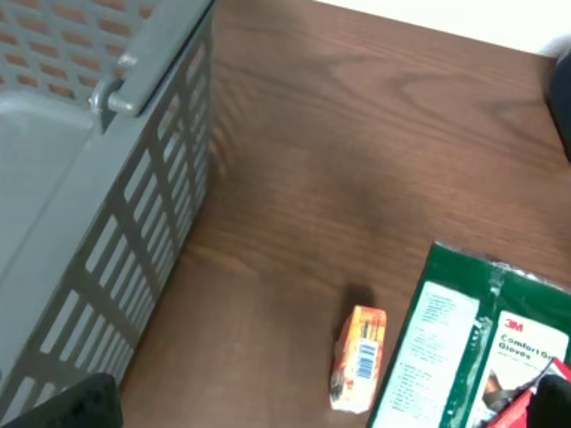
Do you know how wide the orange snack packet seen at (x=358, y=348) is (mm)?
35 mm
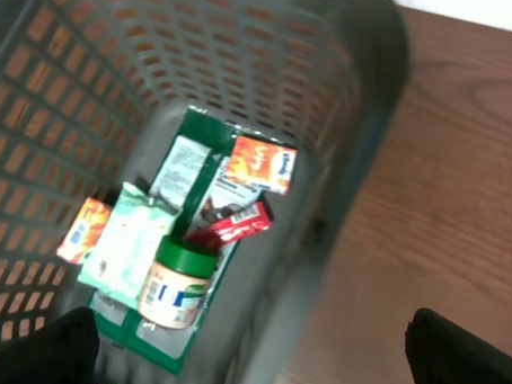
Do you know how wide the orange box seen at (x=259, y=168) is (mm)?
75 mm
